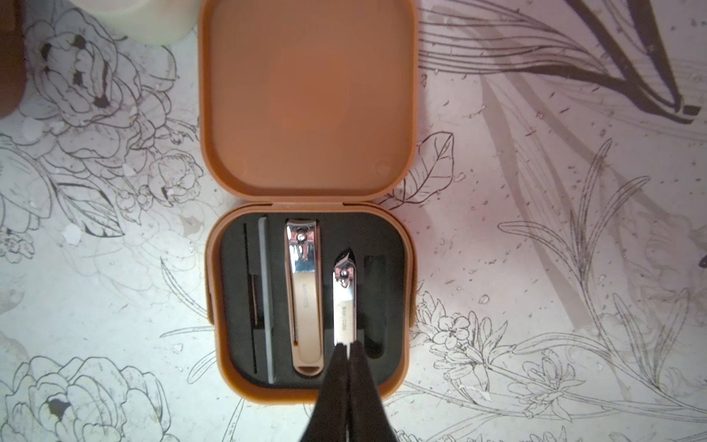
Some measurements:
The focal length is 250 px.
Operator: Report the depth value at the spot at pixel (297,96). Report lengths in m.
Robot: ~0.133 m
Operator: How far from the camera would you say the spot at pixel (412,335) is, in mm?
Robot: ~154 mm
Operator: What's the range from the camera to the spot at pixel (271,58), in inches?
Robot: ~5.1 in
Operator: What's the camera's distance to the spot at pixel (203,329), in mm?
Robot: ~155 mm
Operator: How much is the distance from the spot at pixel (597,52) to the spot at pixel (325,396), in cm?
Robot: ~19.6 cm
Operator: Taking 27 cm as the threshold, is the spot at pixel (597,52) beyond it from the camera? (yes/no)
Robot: no
